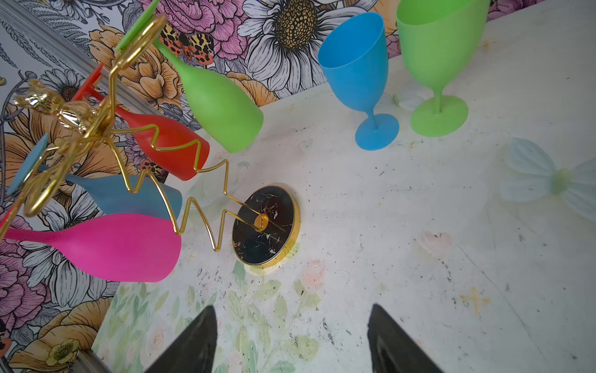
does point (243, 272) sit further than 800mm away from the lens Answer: No.
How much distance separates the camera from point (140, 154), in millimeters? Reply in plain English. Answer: Along the camera's viewing axis, point (140, 154) is 761mm out.
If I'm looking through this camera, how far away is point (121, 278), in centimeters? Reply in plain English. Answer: Relative to the camera, point (121, 278) sits at a depth of 24.2cm.
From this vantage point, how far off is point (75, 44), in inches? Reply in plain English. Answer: The camera is separated from point (75, 44) by 23.4in.
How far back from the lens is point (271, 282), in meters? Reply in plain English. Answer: From where the picture was taken, point (271, 282) is about 0.371m away.
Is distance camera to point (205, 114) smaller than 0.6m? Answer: Yes.
